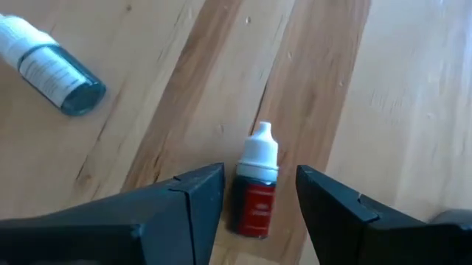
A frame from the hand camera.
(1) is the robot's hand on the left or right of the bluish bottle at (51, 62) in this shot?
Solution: right
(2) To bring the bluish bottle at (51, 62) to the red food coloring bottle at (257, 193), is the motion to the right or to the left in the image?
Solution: right
